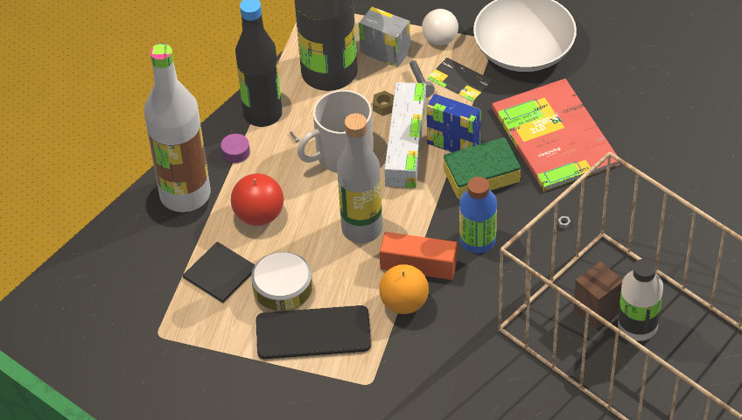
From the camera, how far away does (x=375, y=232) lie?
2.83m

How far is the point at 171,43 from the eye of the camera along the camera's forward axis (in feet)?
13.37

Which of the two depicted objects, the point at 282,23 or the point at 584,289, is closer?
the point at 584,289

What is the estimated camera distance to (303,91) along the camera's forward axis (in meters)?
3.03

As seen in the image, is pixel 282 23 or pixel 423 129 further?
pixel 282 23

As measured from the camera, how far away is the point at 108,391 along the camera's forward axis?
105.92 inches

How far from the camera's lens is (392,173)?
9.443ft

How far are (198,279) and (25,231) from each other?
1.06 metres

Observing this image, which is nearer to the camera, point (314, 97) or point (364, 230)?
point (364, 230)

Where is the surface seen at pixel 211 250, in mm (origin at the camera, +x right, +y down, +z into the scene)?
(-230, 59, 2830)

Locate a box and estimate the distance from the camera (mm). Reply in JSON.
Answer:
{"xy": [405, 135], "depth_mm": 2912}

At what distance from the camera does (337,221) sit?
2864 mm

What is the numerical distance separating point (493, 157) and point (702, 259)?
33.8cm

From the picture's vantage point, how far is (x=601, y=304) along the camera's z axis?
8.822 feet

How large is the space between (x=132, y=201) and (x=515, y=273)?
578 mm

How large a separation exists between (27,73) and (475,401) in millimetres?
1703

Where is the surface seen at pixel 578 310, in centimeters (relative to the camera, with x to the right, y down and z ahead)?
(29.0, 14.0, 273.7)

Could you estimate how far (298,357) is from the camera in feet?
8.91
